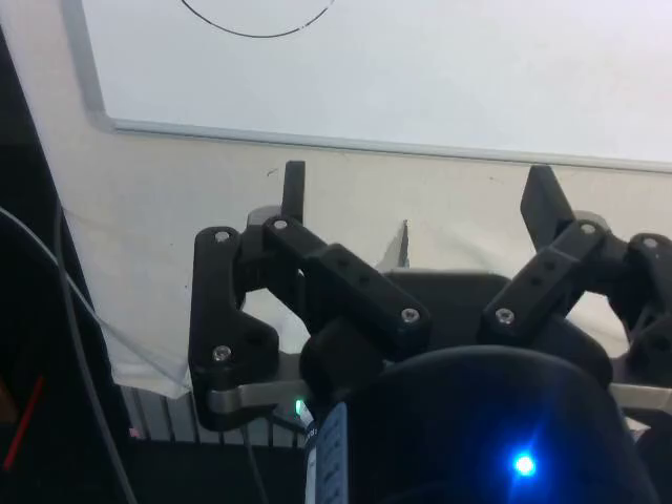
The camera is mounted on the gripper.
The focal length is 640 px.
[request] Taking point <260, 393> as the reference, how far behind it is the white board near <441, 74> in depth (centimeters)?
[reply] Roughly 41.3 centimeters farther from the camera.
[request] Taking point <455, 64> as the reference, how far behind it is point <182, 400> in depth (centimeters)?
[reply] Roughly 42.6 centimeters farther from the camera.
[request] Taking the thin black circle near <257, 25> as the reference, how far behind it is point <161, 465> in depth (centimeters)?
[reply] Roughly 51.6 centimeters farther from the camera.
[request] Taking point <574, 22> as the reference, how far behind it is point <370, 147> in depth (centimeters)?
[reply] Roughly 9.5 centimeters farther from the camera.
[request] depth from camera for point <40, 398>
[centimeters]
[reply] Around 111.2 centimeters.
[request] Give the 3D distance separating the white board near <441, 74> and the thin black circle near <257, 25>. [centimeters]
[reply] It's about 16.2 centimeters.
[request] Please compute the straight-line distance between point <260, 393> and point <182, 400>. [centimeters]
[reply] Around 87.9 centimeters, point to point.
